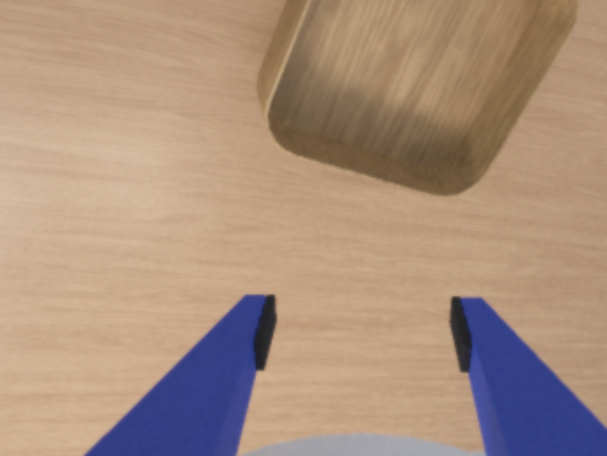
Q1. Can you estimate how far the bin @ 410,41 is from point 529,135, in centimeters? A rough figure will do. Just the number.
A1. 16

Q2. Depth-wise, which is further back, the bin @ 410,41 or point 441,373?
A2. point 441,373

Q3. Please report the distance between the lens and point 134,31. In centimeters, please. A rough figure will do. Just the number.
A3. 41

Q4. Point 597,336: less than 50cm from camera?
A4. nope

